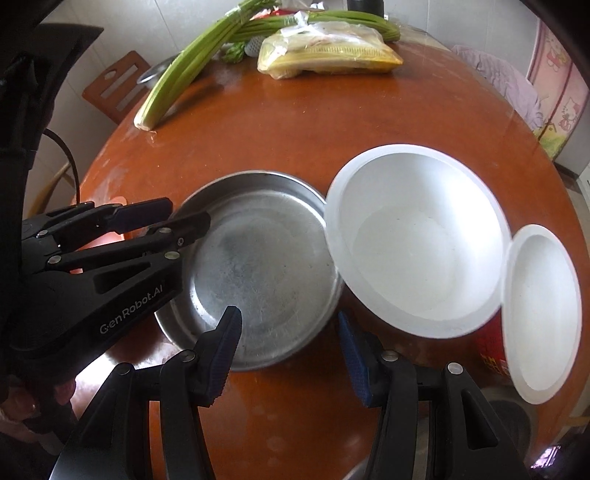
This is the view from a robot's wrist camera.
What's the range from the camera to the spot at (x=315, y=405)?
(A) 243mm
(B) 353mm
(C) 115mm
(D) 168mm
C
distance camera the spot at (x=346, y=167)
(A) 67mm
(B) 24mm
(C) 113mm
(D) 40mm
C
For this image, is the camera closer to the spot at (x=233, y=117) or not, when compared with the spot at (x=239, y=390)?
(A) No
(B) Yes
A
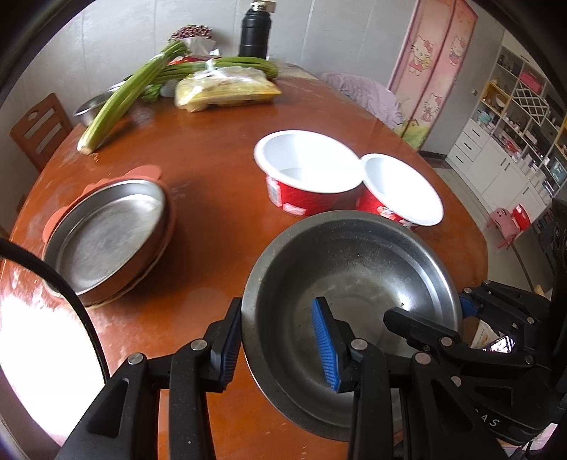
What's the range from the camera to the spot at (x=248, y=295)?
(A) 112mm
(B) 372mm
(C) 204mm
A
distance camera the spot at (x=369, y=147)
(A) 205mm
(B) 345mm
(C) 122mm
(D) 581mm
B
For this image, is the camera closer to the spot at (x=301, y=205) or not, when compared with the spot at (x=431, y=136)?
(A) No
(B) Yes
B
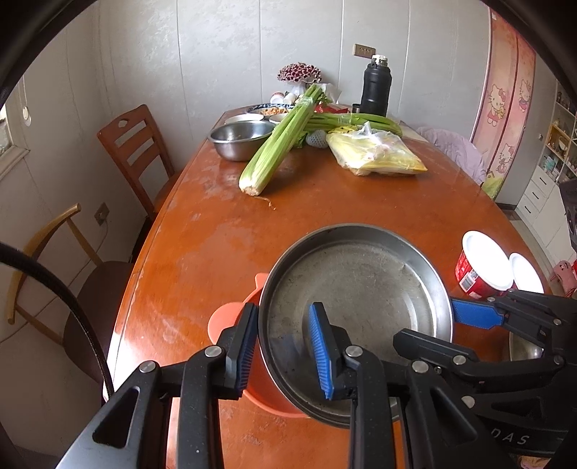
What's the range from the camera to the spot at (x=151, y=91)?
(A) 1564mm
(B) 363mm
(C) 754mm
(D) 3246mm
C
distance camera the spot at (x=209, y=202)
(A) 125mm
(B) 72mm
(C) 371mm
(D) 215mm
C
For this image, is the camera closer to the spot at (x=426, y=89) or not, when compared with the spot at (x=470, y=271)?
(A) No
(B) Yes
A
